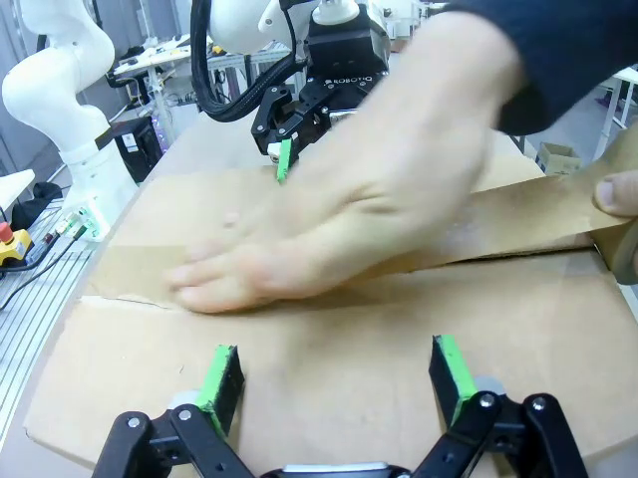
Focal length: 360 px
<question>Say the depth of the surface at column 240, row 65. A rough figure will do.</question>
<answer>171 centimetres.</answer>
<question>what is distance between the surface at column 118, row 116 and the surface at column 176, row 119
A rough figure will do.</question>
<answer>178 centimetres.</answer>
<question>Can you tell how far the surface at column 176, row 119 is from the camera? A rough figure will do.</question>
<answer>204 centimetres.</answer>
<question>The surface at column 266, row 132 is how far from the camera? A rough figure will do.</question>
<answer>27 centimetres.</answer>
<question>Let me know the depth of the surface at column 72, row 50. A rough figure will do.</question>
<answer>45 centimetres.</answer>
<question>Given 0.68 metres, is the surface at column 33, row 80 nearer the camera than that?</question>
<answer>Yep.</answer>
